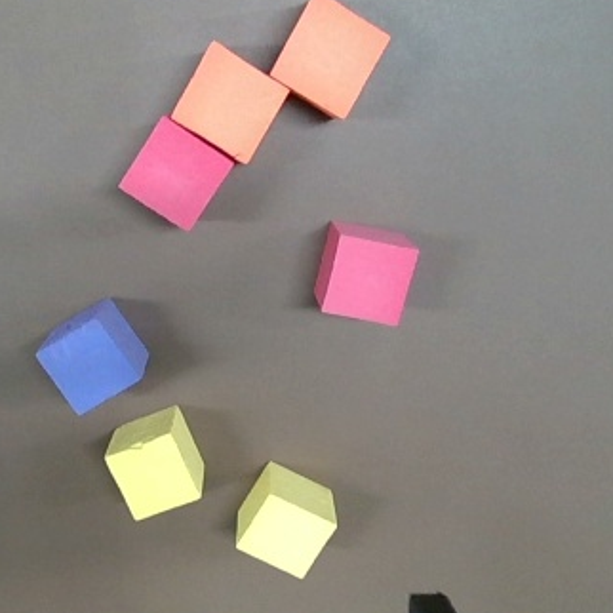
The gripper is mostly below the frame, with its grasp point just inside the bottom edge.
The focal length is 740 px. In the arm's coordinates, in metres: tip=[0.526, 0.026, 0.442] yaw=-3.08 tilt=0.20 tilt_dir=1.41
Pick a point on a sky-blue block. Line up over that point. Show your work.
Sky-blue block: pixel (96, 356)
Going straight down, the gripper lands at: (247, 244)
Offset right in the image ≈ -0.114 m
Offset up in the image ≈ -0.073 m
Image right, in the arm's axes = (cos(yaw), sin(yaw)) = (cos(-3.08), sin(-3.08)) = (-0.998, -0.062)
Image up, in the arm's axes = (-sin(yaw), cos(yaw)) = (0.062, -0.998)
Move = offset right × image right + offset up × image up = -0.114 × (-0.998, -0.062) + (-0.073) × (0.062, -0.998) = (0.109, 0.080) m
Target = tip + move = (0.526, 0.026) + (0.109, 0.080) = (0.635, 0.106) m
Length of the move = √(0.109² + 0.080²) = 0.135 m
Lined up before moving (within 0.02 m)? 0.135 ≥ 0.02, so no
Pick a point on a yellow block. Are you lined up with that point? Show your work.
Yellow block: pixel (155, 461)
Going straight down, the gripper lands at: (247, 244)
Offset right in the image ≈ -0.074 m
Offset up in the image ≈ -0.164 m
Image right, in the arm's axes = (cos(yaw), sin(yaw)) = (cos(-3.08), sin(-3.08)) = (-0.998, -0.062)
Image up, in the arm's axes = (-sin(yaw), cos(yaw)) = (0.062, -0.998)
Move = offset right × image right + offset up × image up = -0.074 × (-0.998, -0.062) + (-0.164) × (0.062, -0.998) = (0.064, 0.168) m
Target = tip + move = (0.526, 0.026) + (0.064, 0.168) = (0.590, 0.194) m
Length of the move = √(0.064² + 0.168²) = 0.180 m
Lined up (within 0.02 m)? 0.180 ≥ 0.02, so no
